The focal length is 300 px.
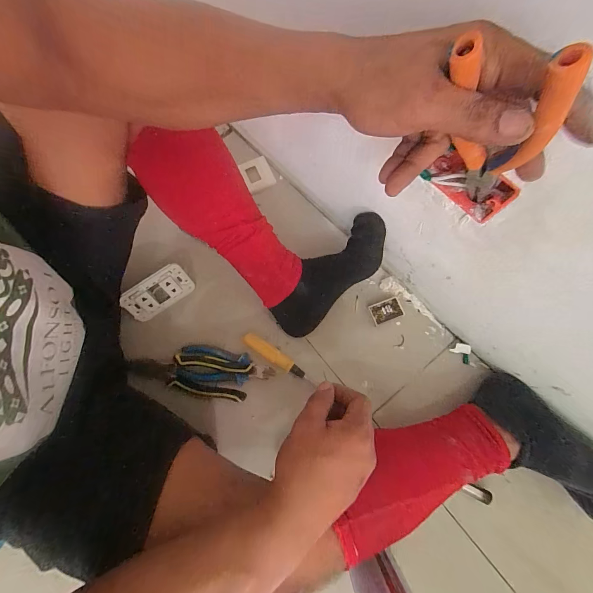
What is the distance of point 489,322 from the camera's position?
42.3cm

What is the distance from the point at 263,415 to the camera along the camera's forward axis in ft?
1.723

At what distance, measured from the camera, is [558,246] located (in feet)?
0.858

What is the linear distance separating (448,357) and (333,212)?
0.325 metres

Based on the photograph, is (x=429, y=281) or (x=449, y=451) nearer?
(x=449, y=451)

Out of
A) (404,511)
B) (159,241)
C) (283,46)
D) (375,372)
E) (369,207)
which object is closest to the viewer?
(283,46)

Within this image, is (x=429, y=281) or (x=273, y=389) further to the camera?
(x=273, y=389)

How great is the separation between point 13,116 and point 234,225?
240 millimetres

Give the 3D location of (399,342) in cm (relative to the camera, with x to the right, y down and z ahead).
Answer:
(17.7, 7.9, 51.9)

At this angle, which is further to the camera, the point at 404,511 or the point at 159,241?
the point at 159,241

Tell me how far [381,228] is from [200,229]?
26.2 centimetres

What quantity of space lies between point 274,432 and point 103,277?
0.366 meters

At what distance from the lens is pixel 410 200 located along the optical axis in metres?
0.375

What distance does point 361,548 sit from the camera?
316 mm

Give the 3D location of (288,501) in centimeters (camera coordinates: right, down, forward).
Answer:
(-0.6, 16.5, 24.1)

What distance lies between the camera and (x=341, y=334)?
1.738 feet

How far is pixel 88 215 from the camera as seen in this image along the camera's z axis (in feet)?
1.334

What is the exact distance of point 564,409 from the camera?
16.16 inches

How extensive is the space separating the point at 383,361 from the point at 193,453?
0.320 meters

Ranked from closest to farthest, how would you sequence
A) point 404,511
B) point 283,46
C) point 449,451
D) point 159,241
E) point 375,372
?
point 283,46 < point 404,511 < point 449,451 < point 375,372 < point 159,241

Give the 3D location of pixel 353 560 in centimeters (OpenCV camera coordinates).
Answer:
(6.0, 27.5, 31.4)

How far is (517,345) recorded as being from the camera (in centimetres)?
40.9

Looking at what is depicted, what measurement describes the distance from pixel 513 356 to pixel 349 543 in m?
0.331
